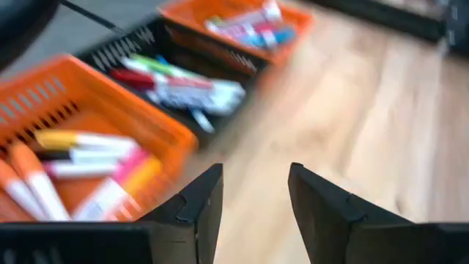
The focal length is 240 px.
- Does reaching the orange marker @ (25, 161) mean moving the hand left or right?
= left
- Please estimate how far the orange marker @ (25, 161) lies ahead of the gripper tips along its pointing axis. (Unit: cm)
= 6.4
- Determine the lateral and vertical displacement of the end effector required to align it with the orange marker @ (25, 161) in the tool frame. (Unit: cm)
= left 17.1, then down 2.5
